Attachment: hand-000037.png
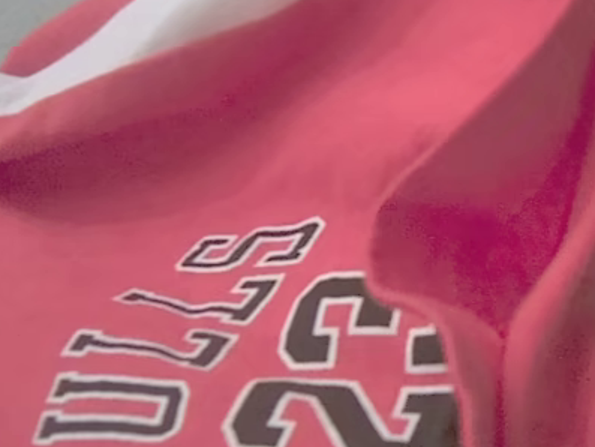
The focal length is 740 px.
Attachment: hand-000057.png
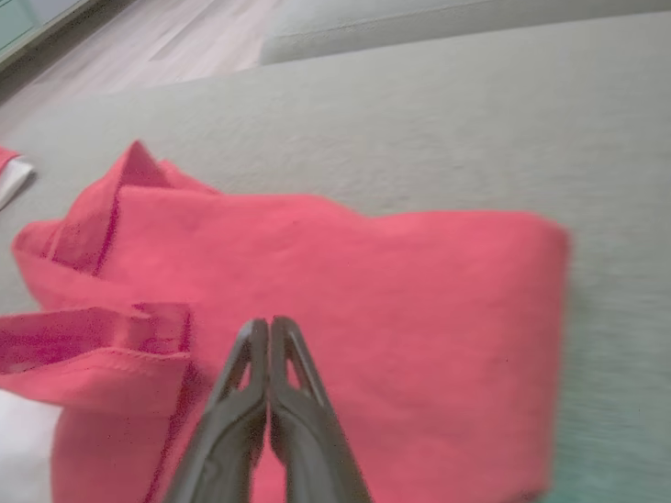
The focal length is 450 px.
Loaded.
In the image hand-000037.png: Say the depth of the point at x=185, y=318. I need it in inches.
The camera is 4.7 inches from the point at x=185, y=318.
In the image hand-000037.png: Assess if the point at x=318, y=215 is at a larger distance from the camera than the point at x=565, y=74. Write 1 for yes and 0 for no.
1
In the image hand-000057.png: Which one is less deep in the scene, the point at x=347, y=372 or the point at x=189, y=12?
The closer one is the point at x=347, y=372.
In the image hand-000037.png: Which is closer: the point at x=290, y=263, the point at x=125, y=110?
The point at x=290, y=263 is in front.
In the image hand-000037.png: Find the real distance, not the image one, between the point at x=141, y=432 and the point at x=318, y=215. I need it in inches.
Best guess: 1.5 inches.
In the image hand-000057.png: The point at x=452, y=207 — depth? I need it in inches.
The depth is 7.9 inches.
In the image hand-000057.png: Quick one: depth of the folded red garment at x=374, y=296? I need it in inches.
Roughly 5.1 inches from the viewpoint.
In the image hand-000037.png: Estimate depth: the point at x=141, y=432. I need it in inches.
It's 4.4 inches away.
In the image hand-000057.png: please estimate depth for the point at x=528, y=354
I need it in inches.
Looks like 4.8 inches.
